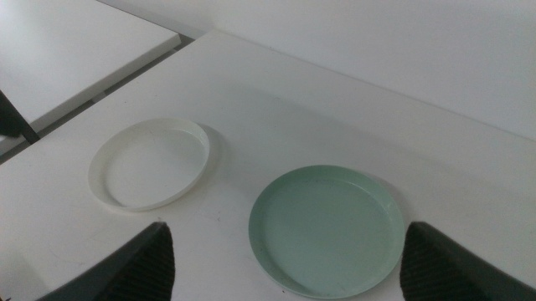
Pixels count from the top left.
The distance from the fingertips to the green bowl at pixel (326,230) is 372 mm.
